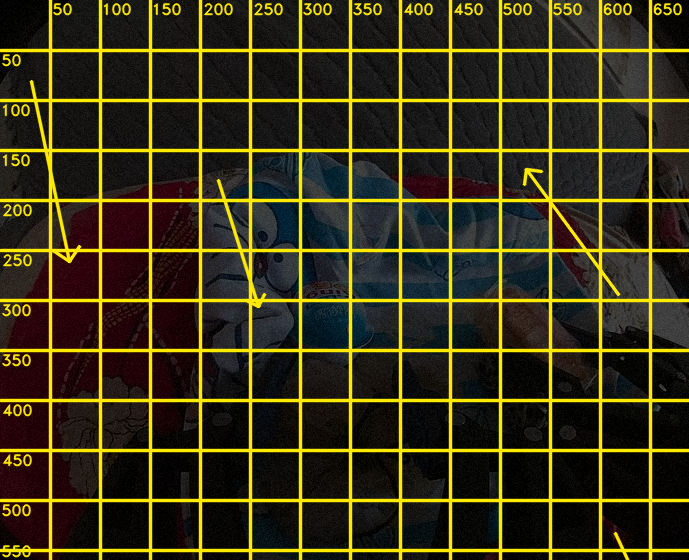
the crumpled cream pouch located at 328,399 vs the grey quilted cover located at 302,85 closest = crumpled cream pouch
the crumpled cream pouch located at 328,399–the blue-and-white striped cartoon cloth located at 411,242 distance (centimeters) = 13.5
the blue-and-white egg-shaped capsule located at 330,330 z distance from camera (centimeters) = 12.9
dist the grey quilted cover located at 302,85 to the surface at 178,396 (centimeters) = 40.0
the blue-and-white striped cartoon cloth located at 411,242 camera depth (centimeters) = 19.7
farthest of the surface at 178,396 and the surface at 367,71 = surface at 367,71
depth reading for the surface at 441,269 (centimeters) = 21.1
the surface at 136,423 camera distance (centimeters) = 10.8
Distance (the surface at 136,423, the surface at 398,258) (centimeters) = 21.7
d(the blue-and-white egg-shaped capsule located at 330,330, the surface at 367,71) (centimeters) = 39.3
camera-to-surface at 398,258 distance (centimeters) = 20.6
